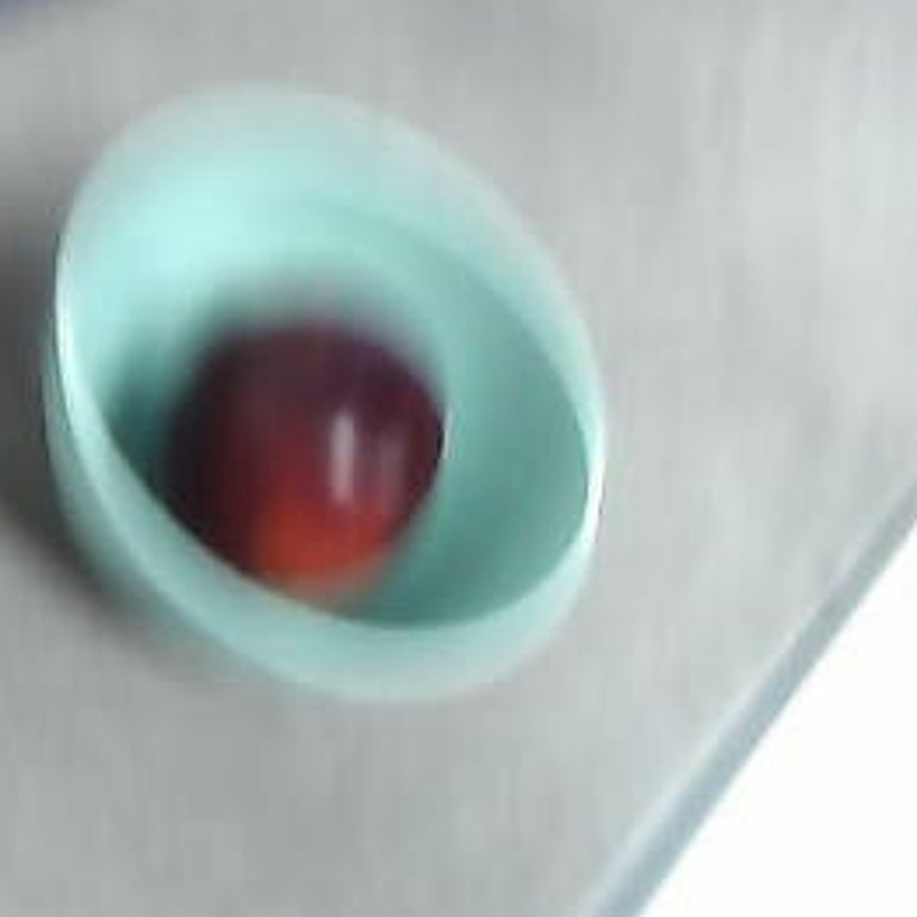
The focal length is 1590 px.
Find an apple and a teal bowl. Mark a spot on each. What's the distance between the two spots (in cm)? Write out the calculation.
Apple: at (302, 435), depth ≈ 30.4 cm
Teal bowl: at (239, 208), depth ≈ 33.6 cm
Offset across the image ≈ 5.5 cm
Depth offset = 33.6 - 30.4 = 3.2 cm
Total distance = √(offset across the image² + depth offset²) = √(5.5² + 3.2²) = 6.4 cm
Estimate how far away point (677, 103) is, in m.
0.474
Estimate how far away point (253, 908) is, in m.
0.326
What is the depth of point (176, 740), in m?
0.330
